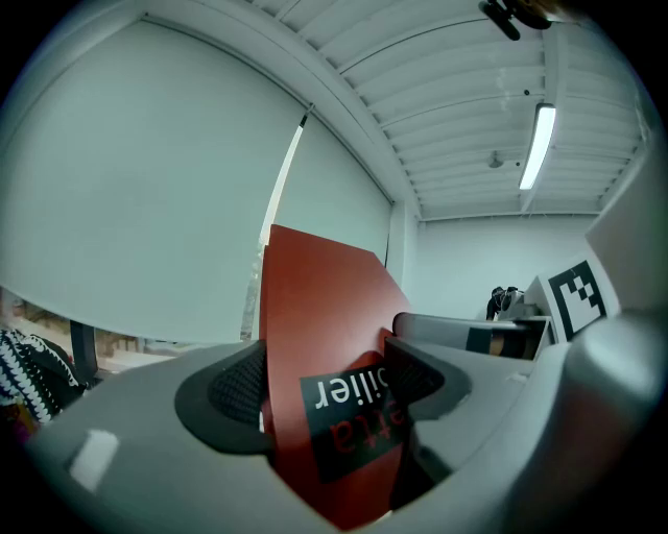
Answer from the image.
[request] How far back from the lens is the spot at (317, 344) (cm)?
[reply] 8.6
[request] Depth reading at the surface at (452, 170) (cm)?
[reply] 171.2
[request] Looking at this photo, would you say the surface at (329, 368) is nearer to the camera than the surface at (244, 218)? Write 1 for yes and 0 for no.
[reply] 1
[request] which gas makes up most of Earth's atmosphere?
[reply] nitrogen
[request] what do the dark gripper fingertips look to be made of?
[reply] textured rubber or soft plastic
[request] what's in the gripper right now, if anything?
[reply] a flat red item with a dark label
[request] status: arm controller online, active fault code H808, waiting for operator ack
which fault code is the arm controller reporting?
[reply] The arm controller is reporting fault code H808.
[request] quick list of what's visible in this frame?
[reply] gripper fingers, red item, window blinds, ceiling light, black-and-white marker
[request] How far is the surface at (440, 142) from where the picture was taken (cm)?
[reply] 136.4
